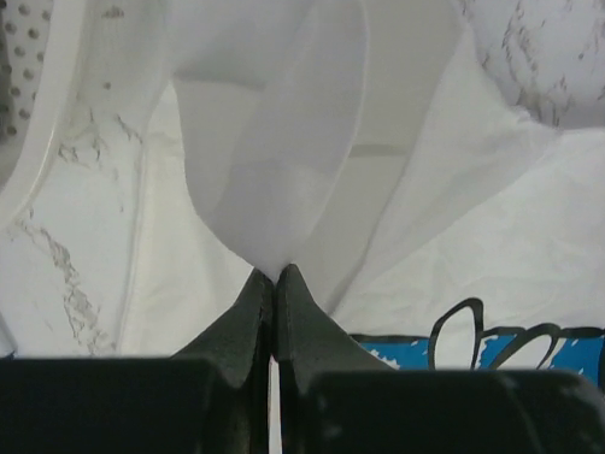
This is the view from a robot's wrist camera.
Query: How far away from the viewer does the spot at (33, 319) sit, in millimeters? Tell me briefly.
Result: The depth of the spot at (33, 319) is 287 millimeters.
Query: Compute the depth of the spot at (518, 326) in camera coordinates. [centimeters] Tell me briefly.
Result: The range from the camera to the spot at (518, 326) is 31.3 centimeters.
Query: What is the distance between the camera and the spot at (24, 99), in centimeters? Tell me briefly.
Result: From the viewpoint of this photo, the spot at (24, 99) is 24.6 centimeters away.
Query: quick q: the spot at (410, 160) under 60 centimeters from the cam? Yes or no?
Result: Yes
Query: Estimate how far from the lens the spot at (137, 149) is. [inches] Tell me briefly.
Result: From the viewpoint of this photo, the spot at (137, 149) is 10.4 inches away.
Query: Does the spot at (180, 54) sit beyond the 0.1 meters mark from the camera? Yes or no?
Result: Yes
